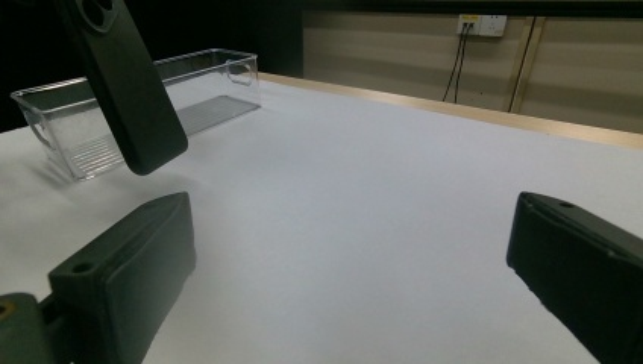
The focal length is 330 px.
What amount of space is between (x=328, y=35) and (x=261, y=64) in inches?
18.29

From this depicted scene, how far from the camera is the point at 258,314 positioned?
0.19 m

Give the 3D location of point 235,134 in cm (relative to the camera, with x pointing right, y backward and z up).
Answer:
(-10.4, -40.5, 5.8)

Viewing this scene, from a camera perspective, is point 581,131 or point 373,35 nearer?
point 581,131

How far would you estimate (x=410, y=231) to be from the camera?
0.802 ft

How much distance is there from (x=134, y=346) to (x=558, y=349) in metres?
0.20

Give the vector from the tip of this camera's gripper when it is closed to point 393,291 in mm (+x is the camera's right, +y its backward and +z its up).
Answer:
(35, -88, -61)

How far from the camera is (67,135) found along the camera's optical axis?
0.31 m

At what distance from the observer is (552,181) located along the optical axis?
289 mm

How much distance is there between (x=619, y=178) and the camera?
286mm

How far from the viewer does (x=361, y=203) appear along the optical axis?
0.905 ft

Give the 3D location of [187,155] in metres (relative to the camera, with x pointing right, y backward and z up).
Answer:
(-0.147, -0.364, 0.029)

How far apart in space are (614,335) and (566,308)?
0.036 feet

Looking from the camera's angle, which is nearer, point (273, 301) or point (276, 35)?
point (273, 301)

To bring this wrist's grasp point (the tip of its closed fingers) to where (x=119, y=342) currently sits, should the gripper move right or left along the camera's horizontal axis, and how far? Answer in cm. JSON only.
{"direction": "left", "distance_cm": 4.5}

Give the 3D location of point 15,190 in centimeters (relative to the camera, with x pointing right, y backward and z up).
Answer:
(-29.8, -32.0, -0.9)

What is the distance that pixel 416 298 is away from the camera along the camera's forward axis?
0.20 meters

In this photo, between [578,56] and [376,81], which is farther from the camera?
[376,81]

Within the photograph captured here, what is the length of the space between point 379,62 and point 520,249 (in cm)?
163.4

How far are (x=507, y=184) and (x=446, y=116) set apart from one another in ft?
0.51

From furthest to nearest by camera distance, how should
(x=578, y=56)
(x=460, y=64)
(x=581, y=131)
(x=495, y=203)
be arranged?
(x=460, y=64)
(x=578, y=56)
(x=581, y=131)
(x=495, y=203)

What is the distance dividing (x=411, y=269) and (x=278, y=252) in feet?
0.30

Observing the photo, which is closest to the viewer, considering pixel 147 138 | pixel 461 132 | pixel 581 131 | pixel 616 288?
pixel 616 288

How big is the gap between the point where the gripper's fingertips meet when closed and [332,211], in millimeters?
157

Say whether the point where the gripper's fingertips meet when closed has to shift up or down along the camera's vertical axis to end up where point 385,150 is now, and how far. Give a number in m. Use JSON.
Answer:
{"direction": "up", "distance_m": 0.039}

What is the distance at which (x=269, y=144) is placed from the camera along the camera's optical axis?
377mm

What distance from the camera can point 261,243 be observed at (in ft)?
0.79
